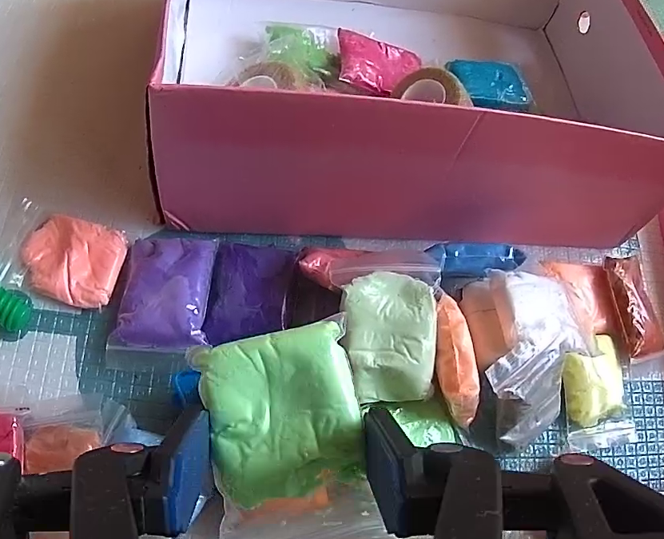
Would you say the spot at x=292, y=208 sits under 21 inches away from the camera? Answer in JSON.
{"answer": true}
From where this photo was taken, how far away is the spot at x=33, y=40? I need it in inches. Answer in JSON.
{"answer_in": 13.8}
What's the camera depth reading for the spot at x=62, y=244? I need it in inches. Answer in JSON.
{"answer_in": 11.0}
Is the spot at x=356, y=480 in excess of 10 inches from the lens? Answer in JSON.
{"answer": false}
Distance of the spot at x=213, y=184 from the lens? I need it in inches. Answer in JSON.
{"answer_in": 10.6}
